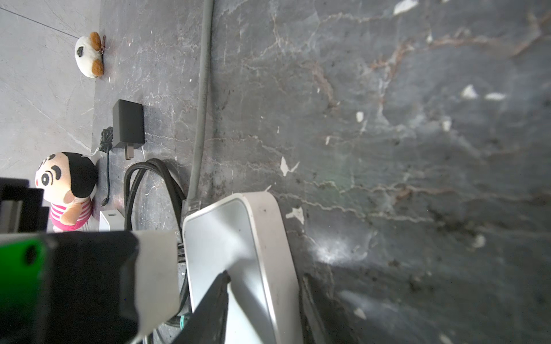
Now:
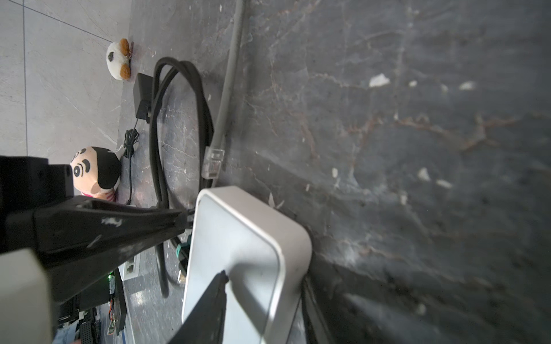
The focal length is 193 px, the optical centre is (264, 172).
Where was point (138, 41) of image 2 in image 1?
[111, 33]
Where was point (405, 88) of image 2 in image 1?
[438, 5]
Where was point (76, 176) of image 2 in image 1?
[44, 185]
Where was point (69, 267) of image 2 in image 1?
moved
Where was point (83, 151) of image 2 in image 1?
[51, 157]
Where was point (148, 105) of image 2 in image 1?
moved
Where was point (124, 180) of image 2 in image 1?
[102, 186]
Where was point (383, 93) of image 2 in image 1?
[412, 17]
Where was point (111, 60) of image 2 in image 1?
[81, 56]
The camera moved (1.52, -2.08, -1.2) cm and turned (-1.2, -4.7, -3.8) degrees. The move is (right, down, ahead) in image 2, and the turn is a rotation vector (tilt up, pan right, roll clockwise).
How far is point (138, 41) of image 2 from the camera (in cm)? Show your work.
Same point in image 1: (111, 33)
Lens distortion: small, but non-square pixels can throw off triangulation
Depth: about 38.5 cm
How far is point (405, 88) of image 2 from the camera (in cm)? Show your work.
Same point in image 1: (438, 5)
Lens distortion: small, but non-square pixels can throw off triangulation
Depth: about 7.0 cm
